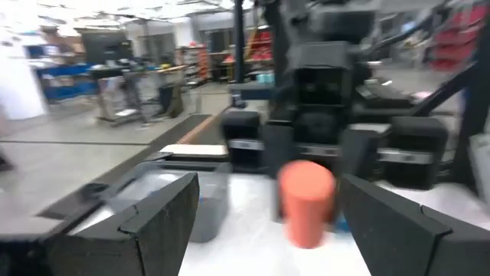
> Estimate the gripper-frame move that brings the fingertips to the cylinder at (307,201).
Right 23mm, down 22mm, forward 20mm
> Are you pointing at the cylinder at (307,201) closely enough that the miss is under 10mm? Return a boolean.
False
